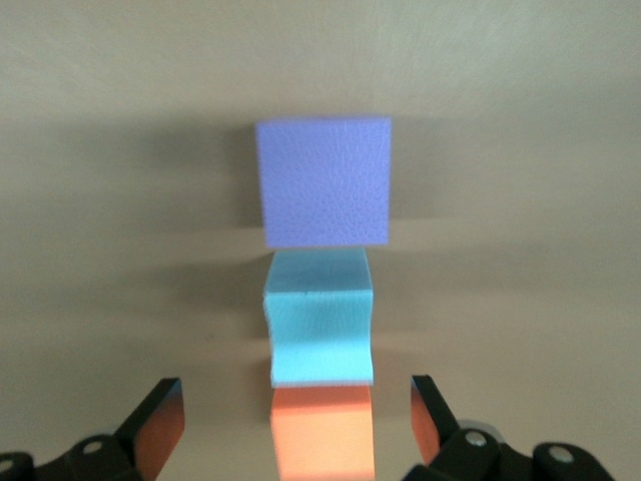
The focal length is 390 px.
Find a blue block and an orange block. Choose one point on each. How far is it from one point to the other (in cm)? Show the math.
Blue block: at (321, 331), depth ≈ 20.4 cm
Orange block: at (323, 436), depth ≈ 24.2 cm
Offset in the image plane ≈ 7.5 cm
Depth offset = 24.2 - 20.4 = 3.8 cm
Total distance = √(offset in the image plane² + depth offset²) = √(7.5² + 3.8²) = 8.4 cm
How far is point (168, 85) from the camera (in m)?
0.225
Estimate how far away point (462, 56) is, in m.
0.217
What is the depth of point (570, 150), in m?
0.235
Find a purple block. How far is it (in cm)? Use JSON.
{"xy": [324, 182], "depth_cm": 18.2}
